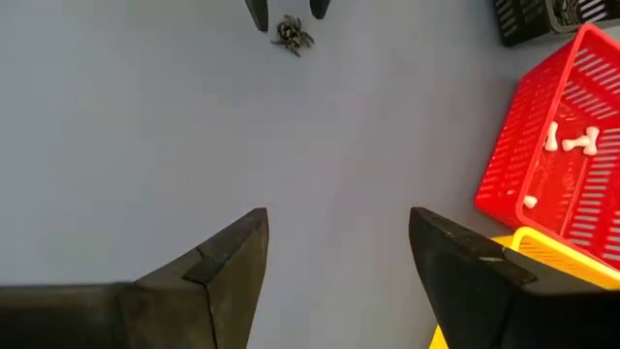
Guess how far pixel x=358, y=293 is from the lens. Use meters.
0.224 meters from the camera.

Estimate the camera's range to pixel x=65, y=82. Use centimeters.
20.1 centimeters.

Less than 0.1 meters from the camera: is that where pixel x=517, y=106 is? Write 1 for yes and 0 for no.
0

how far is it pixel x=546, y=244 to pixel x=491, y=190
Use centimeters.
5.2 centimeters

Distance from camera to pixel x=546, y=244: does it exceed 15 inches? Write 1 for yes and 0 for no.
0

